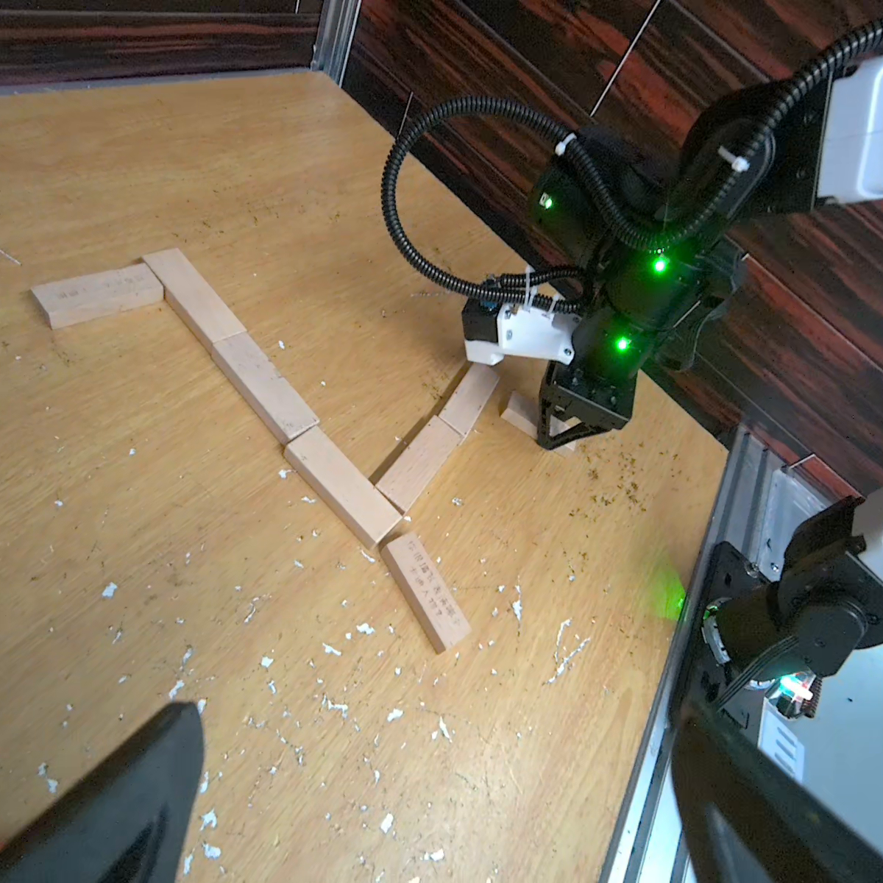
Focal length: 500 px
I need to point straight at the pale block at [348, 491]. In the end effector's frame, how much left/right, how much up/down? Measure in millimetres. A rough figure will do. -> The in-plane displacement from the gripper axis to the pale block at [348, 491] amounts to 54 mm to the left and 95 mm down.
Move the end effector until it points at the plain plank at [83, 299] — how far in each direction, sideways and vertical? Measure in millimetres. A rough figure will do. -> Jog 233 mm to the left and 20 mm up.
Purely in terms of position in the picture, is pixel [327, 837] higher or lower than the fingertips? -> Pixel [327, 837] is lower in the picture.
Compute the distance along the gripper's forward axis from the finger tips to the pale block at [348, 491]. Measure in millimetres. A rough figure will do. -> I'd say 233 mm.
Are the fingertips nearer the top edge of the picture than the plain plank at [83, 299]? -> No.
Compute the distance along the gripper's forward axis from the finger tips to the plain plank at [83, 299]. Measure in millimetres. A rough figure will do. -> 280 mm in the pointing direction.
